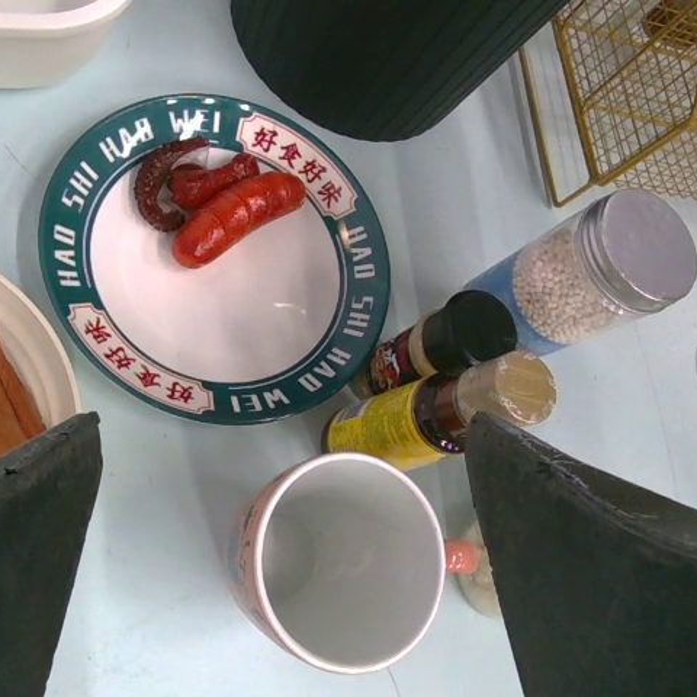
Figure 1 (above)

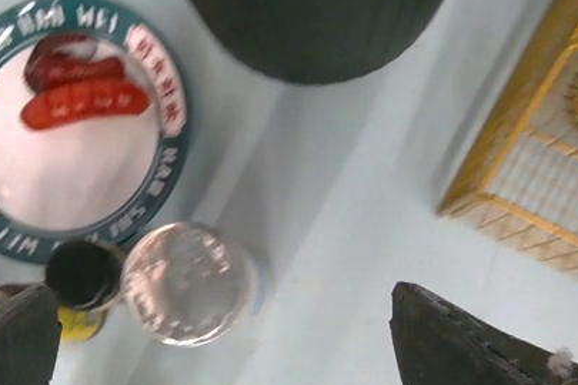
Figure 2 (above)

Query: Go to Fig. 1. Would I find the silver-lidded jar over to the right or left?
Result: right
